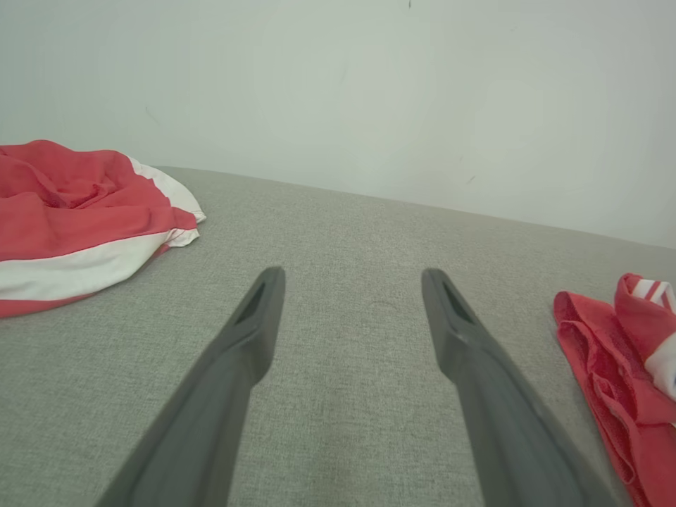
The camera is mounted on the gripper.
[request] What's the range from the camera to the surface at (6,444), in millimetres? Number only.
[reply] 159
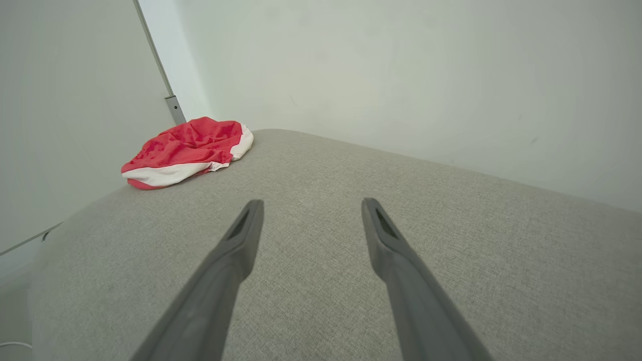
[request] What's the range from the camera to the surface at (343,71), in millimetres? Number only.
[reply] 589
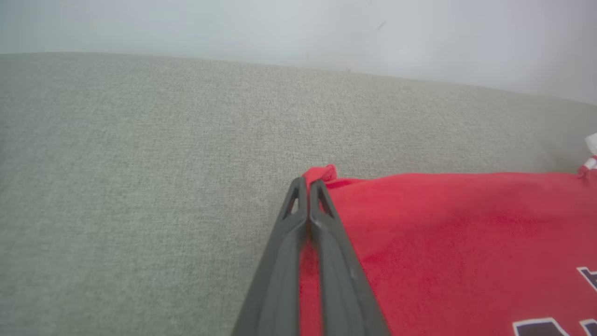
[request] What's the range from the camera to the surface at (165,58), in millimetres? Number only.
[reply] 239
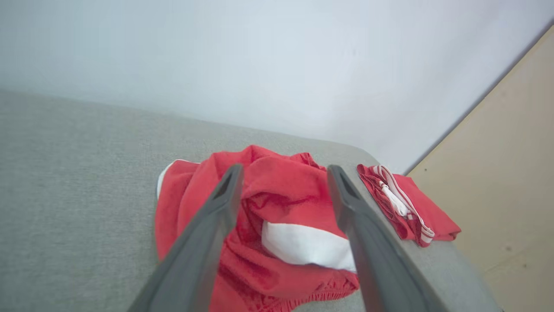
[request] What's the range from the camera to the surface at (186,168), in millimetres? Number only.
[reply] 221
